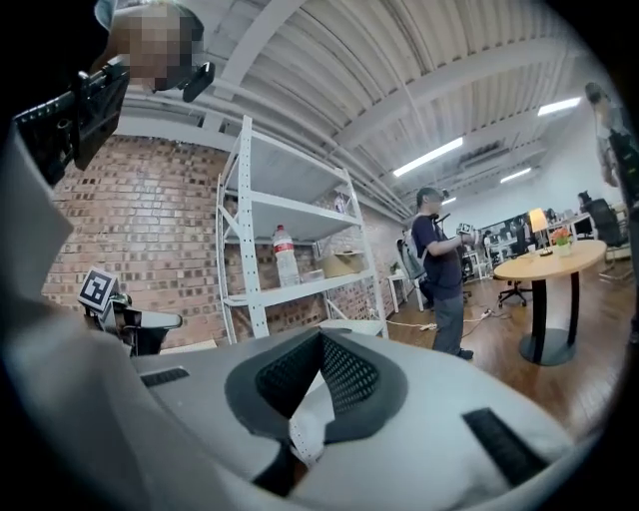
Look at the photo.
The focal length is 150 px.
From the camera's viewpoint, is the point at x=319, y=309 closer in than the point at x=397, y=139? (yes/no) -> Yes.
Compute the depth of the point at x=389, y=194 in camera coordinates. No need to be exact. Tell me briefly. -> It's roughly 10 ft from the lens.
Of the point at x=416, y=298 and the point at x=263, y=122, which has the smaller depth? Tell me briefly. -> the point at x=263, y=122
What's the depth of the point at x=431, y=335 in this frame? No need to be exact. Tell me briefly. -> Roughly 5 ft from the viewpoint.
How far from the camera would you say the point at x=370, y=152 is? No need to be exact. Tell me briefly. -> Roughly 8 ft.
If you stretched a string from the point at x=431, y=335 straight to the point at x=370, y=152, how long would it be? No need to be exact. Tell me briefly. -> ~10 ft
